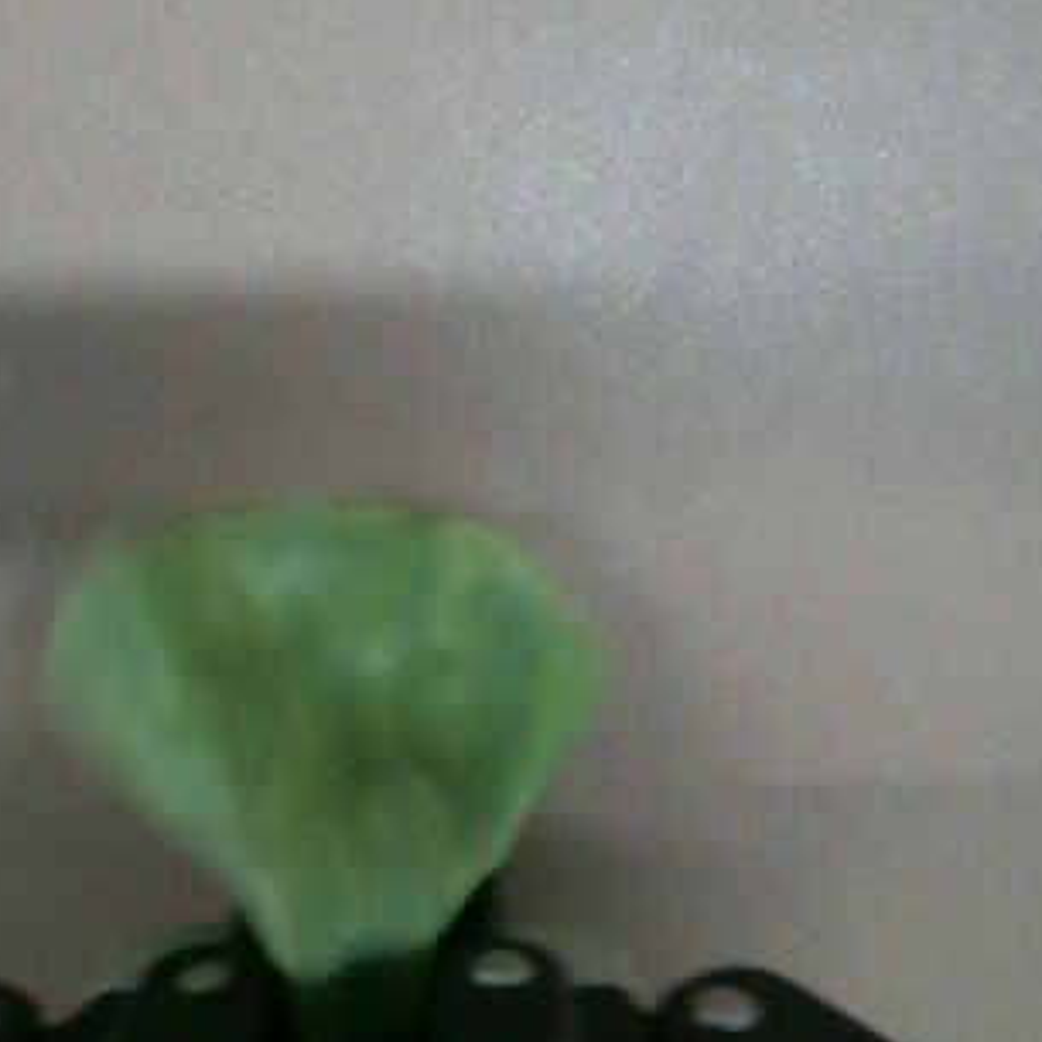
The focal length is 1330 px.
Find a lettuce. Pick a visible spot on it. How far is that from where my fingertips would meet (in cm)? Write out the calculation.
Where the fingertips would meet: pixel (385, 862), depth ≈ 16.4 cm
Lettuce: pixel (329, 702), depth ≈ 13.1 cm
Forward = object depth - fingertip depth = 13.1 - 16.4 = -3.3 cm
Right of the fingertips ≈ -0.3 cm
Down from the fingertips ≈ -2.8 cm
Distance = √(forward² + right² + down²) = √((-3.3)² + (-0.3)² + (-2.8)²) = 4.3 cm
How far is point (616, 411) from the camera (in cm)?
15.3
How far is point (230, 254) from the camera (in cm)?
15.0
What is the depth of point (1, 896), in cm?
15.3
